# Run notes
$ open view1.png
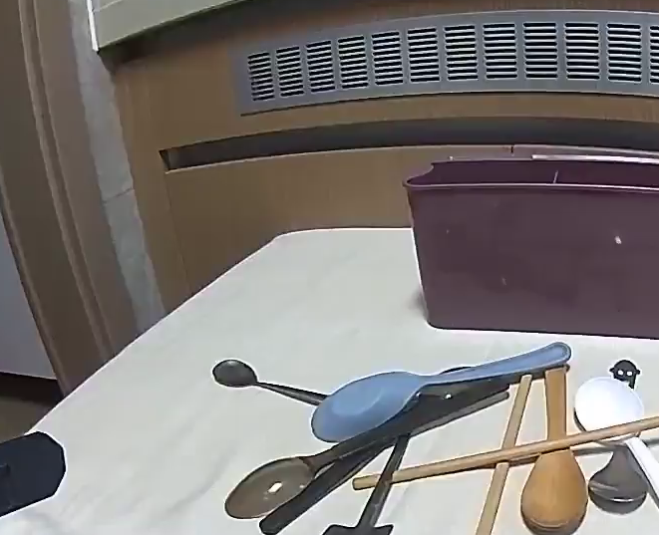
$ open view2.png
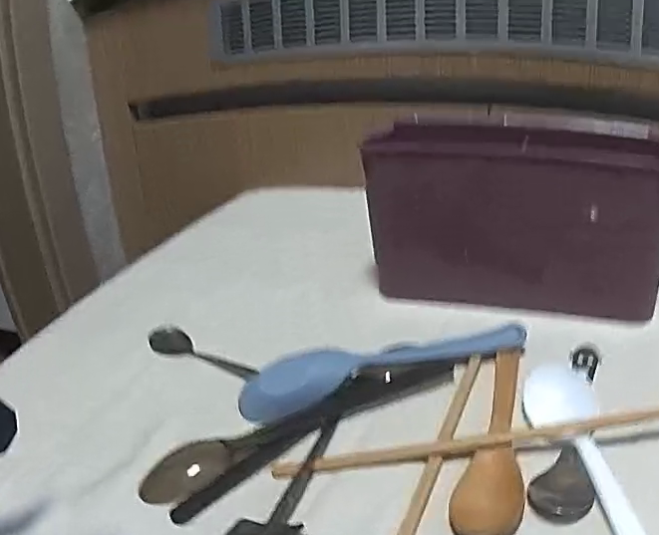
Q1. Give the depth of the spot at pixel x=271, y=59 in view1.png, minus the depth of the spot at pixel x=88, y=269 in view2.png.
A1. -0.119 m.

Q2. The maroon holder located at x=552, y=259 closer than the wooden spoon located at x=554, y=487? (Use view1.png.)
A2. No.

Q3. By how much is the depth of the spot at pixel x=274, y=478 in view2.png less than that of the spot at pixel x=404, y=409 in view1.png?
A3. 0.061 m.

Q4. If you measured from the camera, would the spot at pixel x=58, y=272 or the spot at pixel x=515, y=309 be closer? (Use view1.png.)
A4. The spot at pixel x=515, y=309.

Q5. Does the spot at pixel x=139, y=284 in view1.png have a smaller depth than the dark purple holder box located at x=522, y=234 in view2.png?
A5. No.

